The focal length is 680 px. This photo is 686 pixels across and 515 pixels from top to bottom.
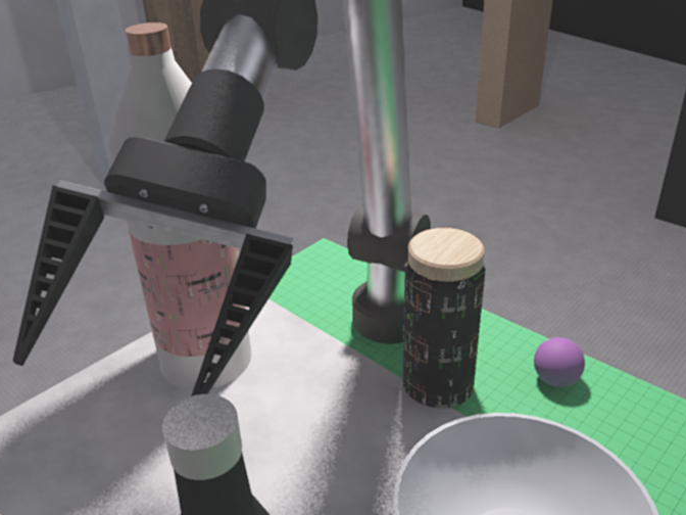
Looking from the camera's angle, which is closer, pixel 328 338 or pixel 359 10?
pixel 359 10

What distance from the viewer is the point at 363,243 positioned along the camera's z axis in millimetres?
620

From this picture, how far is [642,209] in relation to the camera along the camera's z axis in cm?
229.0

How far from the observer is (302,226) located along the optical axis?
7.454ft

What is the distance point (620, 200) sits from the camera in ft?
7.703

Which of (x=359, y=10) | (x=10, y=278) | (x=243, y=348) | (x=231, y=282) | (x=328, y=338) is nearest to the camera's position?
(x=231, y=282)

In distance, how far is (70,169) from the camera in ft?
8.938

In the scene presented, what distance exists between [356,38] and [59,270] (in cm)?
27.2

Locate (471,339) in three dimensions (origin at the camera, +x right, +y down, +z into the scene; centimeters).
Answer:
(10.2, 6.6, 55.1)

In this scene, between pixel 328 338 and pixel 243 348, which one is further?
pixel 328 338

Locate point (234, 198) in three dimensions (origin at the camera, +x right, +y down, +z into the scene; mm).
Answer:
(-58, -32, 364)

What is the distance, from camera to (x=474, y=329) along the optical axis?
548 millimetres

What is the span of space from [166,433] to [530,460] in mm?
333

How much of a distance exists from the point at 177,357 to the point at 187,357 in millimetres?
10

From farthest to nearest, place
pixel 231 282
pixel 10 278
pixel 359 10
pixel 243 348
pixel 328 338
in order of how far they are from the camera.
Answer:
1. pixel 10 278
2. pixel 328 338
3. pixel 243 348
4. pixel 359 10
5. pixel 231 282

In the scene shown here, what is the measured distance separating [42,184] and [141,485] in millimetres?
2366

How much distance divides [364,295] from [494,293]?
4.304 ft

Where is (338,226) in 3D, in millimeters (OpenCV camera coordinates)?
(-16, -103, 2264)

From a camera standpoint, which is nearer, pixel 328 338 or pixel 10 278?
pixel 328 338

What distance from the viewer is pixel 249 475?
1.749 ft

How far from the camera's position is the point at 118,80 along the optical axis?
2.395 metres

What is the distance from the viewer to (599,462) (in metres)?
0.485

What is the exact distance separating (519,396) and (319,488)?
19.7 centimetres
